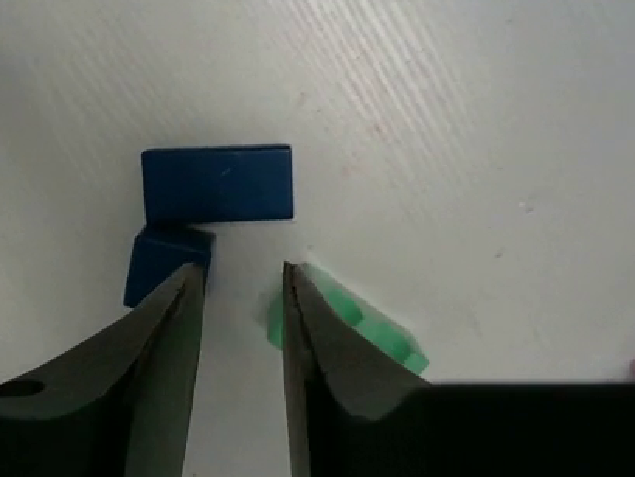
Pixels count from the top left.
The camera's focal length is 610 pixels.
What is the depth value of the point at column 469, row 297? Use centimeters.
27.4cm
Report the depth value at the point at column 629, row 372. Use centimeters.
28.9cm
The point at column 356, row 212 to the point at column 455, row 139, how far? Use centimeters.
5.1cm
I need to know: is the point at column 120, row 465 nearer the camera than the point at column 455, row 139 is?
Yes
Which is nearer to us in this shot, the point at column 264, row 327 or the point at column 126, row 323?
The point at column 126, row 323
Tell me how far into the scene the point at column 356, row 212 sits, measured from the camera. Use centimeters.
26.1cm
dist the point at column 629, row 372 to the point at column 126, row 323? Use centimeters.
26.0cm
